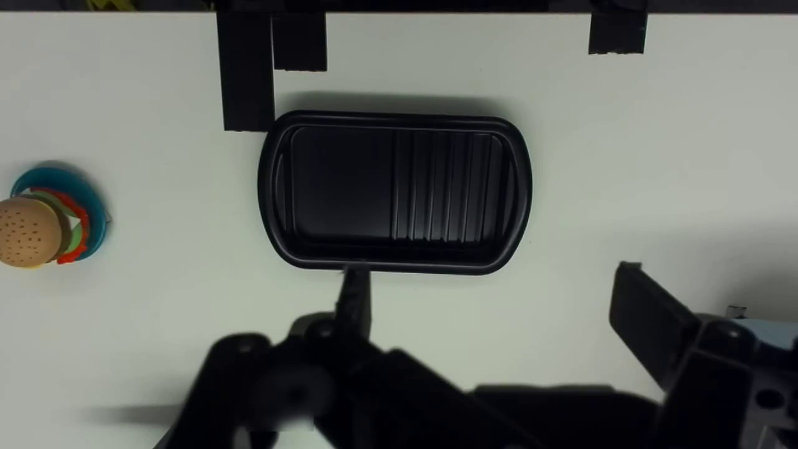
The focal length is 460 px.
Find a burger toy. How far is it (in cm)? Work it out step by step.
Pixel: (53, 222)
Edge pixels: (53, 168), (53, 261)
Apparent span = 261 - 168 = 93 px
True span ≈ 9.3 cm
Distance from the camera = focal length * true span / apparent span = 460 * 9.3 / 93 = 46.0 cm
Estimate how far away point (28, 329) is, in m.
0.509
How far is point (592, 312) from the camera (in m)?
0.490
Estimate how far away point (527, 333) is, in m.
0.499
